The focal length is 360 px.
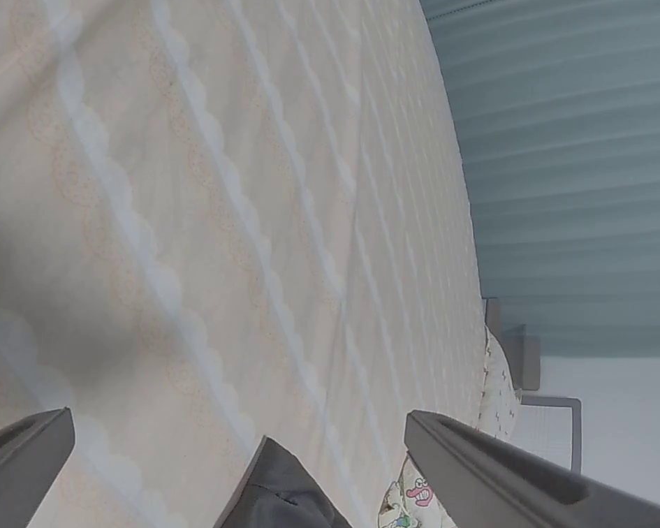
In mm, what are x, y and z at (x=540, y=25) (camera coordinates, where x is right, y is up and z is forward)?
(807, 818, 1107)

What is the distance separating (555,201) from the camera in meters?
1.456

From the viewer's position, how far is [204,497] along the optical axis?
0.188 meters

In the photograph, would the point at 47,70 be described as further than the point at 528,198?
No

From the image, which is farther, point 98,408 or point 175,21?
point 175,21

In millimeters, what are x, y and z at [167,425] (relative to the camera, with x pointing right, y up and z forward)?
(-81, -86, 167)

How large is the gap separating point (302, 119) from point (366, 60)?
0.730 ft

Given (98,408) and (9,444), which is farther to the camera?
(98,408)

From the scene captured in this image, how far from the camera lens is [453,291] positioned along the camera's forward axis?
0.880m

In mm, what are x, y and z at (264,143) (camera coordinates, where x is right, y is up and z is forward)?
(-44, 85, 244)

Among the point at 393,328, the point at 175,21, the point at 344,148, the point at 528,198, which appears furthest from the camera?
the point at 528,198

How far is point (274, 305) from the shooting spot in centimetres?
25.0

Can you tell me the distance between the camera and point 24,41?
0.321ft

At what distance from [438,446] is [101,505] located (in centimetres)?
15.3

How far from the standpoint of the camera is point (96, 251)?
135 millimetres

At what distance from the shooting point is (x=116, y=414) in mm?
141

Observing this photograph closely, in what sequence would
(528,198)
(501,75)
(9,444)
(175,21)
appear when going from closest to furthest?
(9,444)
(175,21)
(501,75)
(528,198)

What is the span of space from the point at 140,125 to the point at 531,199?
65.23 inches

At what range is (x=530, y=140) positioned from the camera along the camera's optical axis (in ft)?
4.464

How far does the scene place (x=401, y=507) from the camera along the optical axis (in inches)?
19.59

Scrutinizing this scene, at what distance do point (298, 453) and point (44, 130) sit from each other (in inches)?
11.18

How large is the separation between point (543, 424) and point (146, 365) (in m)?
1.866

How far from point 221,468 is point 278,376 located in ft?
0.250
